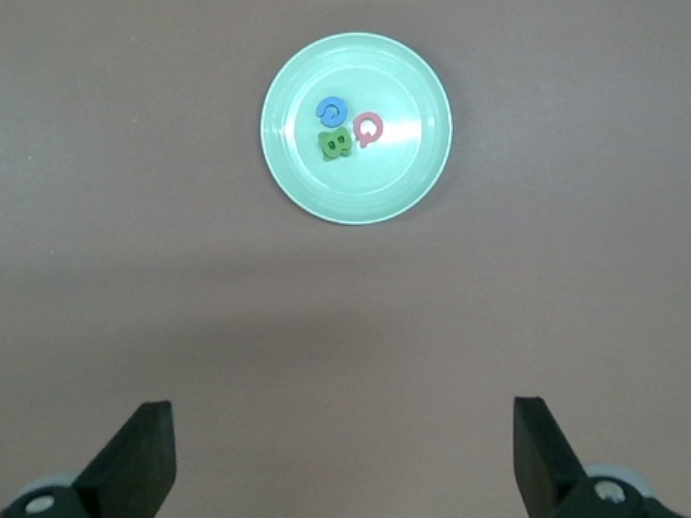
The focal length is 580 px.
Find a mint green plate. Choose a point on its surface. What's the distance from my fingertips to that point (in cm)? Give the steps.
Where the fingertips would meet: at (343, 408), depth ≈ 16.4 cm
Mint green plate: at (370, 185), depth ≈ 61.6 cm
Forward = object depth − fingertip depth = 61.6 − 16.4 = 45.2 cm
Right of the fingertips ≈ -0.2 cm
Down from the fingertips ≈ -7.4 cm
Distance = √(forward² + right² + down²) = √(45.2² + (-0.2)² + (-7.4)²) = 45.8 cm
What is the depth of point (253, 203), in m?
0.624
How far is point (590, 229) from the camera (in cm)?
62.0
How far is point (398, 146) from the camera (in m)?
0.613
